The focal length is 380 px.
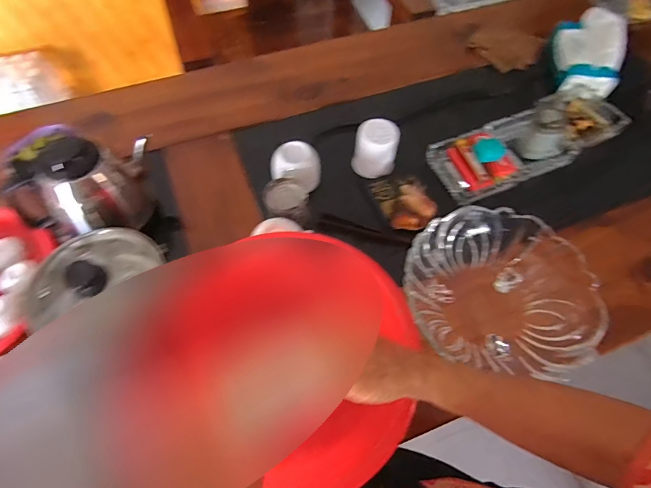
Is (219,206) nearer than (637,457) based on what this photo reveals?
No

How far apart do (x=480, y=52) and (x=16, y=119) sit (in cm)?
97.0

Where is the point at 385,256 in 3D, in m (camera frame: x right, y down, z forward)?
(0.096, 0.020, 0.620)

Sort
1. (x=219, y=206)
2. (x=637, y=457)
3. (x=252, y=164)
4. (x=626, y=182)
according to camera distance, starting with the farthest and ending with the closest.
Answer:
(x=626, y=182) → (x=252, y=164) → (x=219, y=206) → (x=637, y=457)

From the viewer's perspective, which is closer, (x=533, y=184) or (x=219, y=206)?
(x=219, y=206)

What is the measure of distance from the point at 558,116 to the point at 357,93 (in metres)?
0.397

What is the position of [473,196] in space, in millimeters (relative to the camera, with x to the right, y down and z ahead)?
(249, -80, 646)

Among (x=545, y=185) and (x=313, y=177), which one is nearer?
(x=313, y=177)

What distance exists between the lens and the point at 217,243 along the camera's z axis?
2.046ft

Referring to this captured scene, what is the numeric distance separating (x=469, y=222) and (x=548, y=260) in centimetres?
11.0

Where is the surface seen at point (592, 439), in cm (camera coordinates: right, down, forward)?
(19.4, 14.2, 27.8)

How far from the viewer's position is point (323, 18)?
5.234 feet

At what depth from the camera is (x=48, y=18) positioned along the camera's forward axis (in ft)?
4.495

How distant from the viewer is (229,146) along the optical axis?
0.683 m

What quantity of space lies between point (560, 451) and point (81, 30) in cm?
183.1

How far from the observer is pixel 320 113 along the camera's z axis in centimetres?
75.5

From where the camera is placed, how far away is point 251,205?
25.55 inches

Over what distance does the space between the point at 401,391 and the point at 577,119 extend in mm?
712

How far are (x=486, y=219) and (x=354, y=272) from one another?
0.210 meters

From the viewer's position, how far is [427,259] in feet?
1.721

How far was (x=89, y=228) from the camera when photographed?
0.561 meters

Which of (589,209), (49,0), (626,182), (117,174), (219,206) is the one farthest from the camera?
(49,0)

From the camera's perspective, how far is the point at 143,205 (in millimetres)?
629
